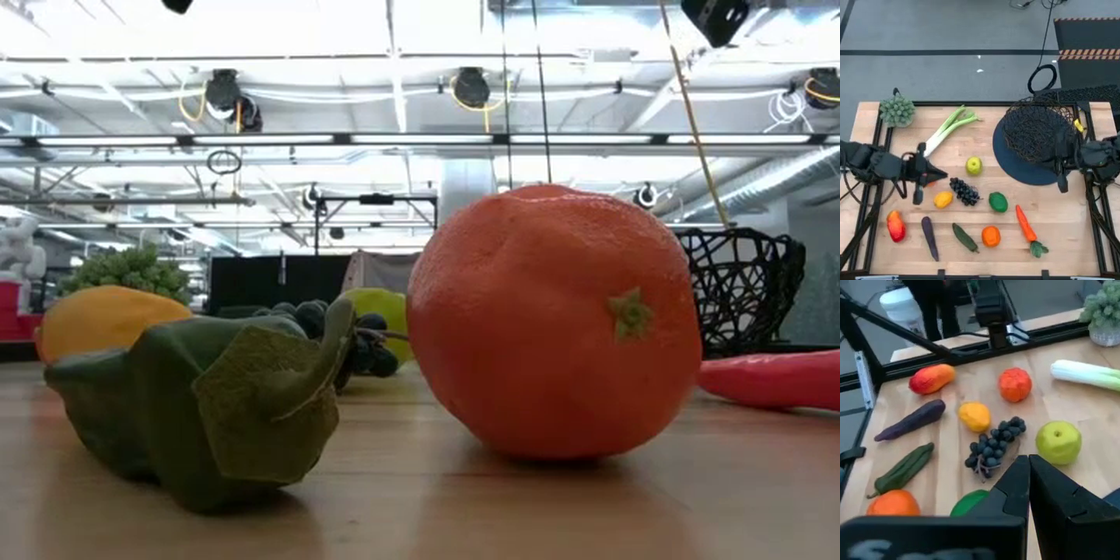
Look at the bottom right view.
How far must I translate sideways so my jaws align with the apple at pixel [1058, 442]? right: 8 cm
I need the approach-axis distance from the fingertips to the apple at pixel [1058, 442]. ~26 cm
